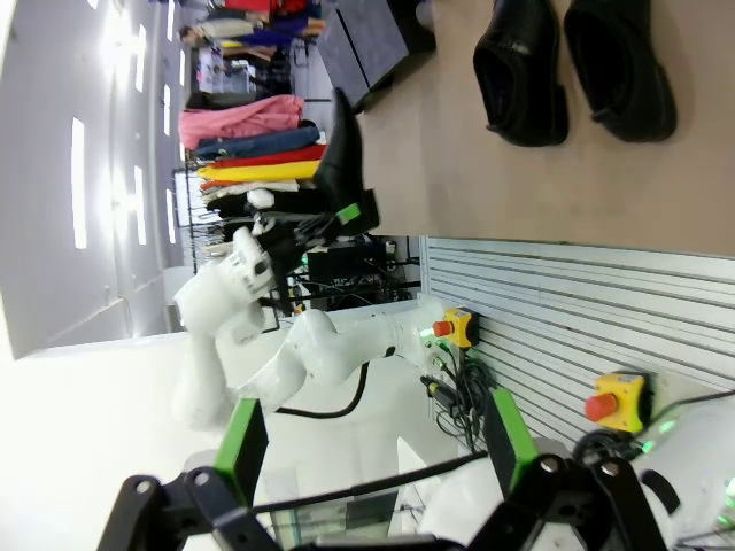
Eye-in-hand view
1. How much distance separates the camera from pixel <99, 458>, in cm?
125.5cm
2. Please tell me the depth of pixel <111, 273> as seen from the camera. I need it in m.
3.744m
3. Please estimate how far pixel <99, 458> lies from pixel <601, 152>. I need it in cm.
174.8cm
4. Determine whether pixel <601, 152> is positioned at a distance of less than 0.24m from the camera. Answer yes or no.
no
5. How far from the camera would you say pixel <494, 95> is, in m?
0.464m
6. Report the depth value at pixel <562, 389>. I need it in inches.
27.9in
